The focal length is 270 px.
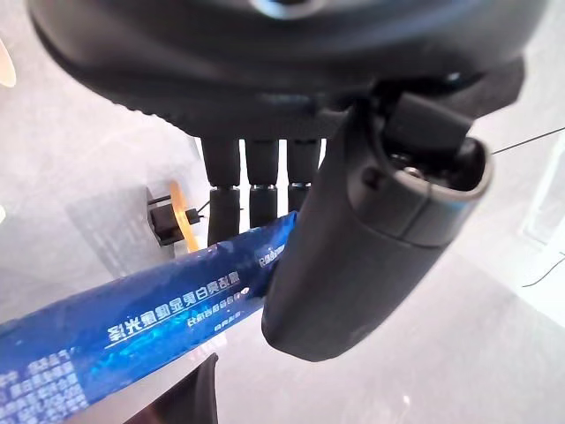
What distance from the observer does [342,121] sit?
0.205 ft

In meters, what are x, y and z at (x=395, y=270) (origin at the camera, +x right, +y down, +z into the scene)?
(0.026, 0.012, 0.062)

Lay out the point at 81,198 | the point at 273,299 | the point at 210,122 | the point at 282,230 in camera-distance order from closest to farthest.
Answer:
the point at 210,122
the point at 273,299
the point at 282,230
the point at 81,198

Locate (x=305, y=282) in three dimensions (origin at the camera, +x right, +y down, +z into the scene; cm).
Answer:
(0.6, 1.7, 7.4)

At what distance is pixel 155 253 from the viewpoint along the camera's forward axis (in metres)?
0.67

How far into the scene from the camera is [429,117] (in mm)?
49

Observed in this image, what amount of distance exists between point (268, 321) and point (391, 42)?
8.7cm

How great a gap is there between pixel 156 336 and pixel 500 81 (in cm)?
11.1

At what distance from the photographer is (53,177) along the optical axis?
0.54 m

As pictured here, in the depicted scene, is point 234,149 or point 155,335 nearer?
point 155,335

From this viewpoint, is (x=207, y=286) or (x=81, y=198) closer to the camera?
(x=207, y=286)

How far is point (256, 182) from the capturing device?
0.15 metres

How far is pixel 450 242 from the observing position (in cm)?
6.0

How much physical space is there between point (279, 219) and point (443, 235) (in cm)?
8.6

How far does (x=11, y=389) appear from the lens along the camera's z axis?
69mm

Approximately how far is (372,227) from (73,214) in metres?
0.69

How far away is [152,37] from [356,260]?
57 millimetres

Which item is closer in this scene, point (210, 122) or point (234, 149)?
point (210, 122)

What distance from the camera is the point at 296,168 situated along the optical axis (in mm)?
137

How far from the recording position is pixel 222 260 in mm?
106

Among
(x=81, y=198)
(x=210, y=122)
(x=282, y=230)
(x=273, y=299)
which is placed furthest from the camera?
(x=81, y=198)

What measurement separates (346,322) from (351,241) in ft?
0.10

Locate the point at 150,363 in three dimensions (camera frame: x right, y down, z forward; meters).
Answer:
(-0.044, 0.048, 0.089)
